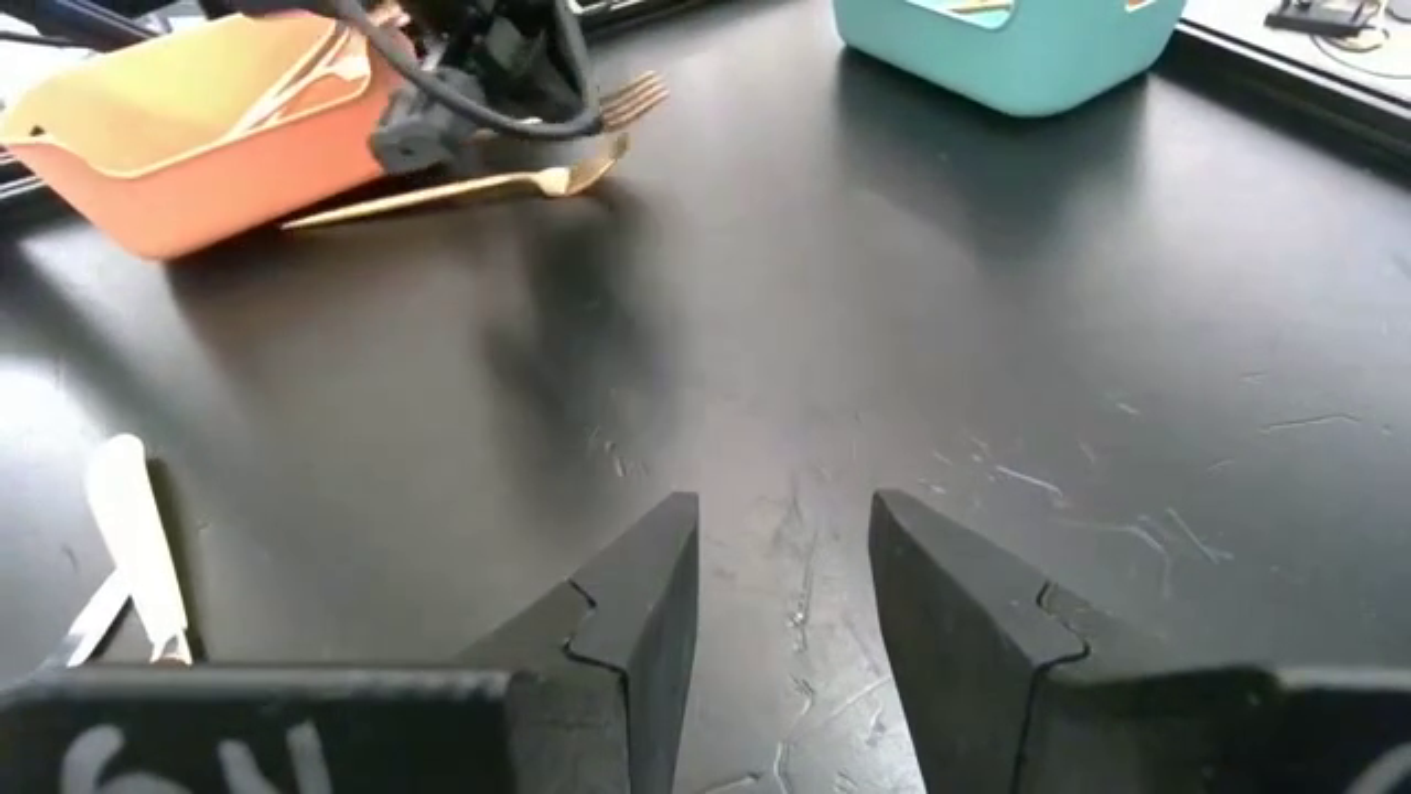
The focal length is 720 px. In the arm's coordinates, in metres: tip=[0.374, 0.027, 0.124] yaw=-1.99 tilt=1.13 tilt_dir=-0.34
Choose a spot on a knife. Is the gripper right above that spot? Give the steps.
Knife: pixel (115, 484)
Where the gripper would land: (828, 774)
Offset right in the picture ≈ -0.275 m
Offset up in the picture ≈ 0.111 m
Picture right, in the arm's axes = (cos(yaw), sin(yaw)) = (cos(-1.99), sin(-1.99)) = (-0.407, -0.913)
Picture up, in the arm's axes = (-sin(yaw), cos(yaw)) = (0.913, -0.407)
Move = offset right · picture right + offset up · picture up = -0.275 · (-0.407, -0.913) + 0.111 · (0.913, -0.407) = (0.213, 0.206) m
Target = tip + move = (0.374, 0.027) + (0.213, 0.206) = (0.587, 0.233) m
Distance to move = √(0.213² + 0.206²) = 0.296 m
Lined up (within 0.02 m)? 0.296 ≥ 0.02, so no
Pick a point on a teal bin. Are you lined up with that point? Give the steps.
Teal bin: pixel (1030, 56)
Where the gripper would land: (828, 774)
Offset right in the picture ≈ 0.141 m
Offset up in the picture ≈ 0.322 m
Picture right, in the arm's axes = (cos(yaw), sin(yaw)) = (cos(-1.99), sin(-1.99)) = (-0.407, -0.913)
Picture up, in the arm's axes = (-sin(yaw), cos(yaw)) = (0.913, -0.407)
Move = offset right · picture right + offset up · picture up = 0.141 · (-0.407, -0.913) + 0.322 · (0.913, -0.407) = (0.237, -0.260) m
Target = tip + move = (0.374, 0.027) + (0.237, -0.260) = (0.611, -0.233) m
Distance to move = √(0.237² + (-0.260)²) = 0.352 m
Lined up (within 0.02 m)? 0.352 ≥ 0.02, so no
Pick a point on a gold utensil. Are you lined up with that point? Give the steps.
Gold utensil: pixel (561, 179)
Where the gripper would land: (828, 774)
Offset right in the picture ≈ -0.119 m
Offset up in the picture ≈ 0.315 m
Picture right, in the arm's axes = (cos(yaw), sin(yaw)) = (cos(-1.99), sin(-1.99)) = (-0.407, -0.913)
Picture up, in the arm's axes = (-sin(yaw), cos(yaw)) = (0.913, -0.407)
Move = offset right · picture right + offset up · picture up = -0.119 · (-0.407, -0.913) + 0.315 · (0.913, -0.407) = (0.336, -0.020) m
Target = tip + move = (0.374, 0.027) + (0.336, -0.020) = (0.710, 0.007) m
Distance to move = √(0.336² + (-0.020)²) = 0.337 m
Lined up (within 0.02 m)? 0.337 ≥ 0.02, so no
